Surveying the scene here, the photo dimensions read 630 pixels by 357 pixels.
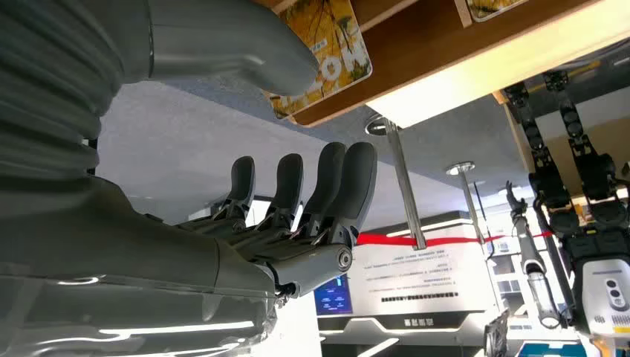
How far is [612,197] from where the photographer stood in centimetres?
152.6

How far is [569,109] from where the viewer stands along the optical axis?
1639 mm

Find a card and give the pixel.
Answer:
(328,52)

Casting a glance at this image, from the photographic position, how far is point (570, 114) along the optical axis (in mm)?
1635
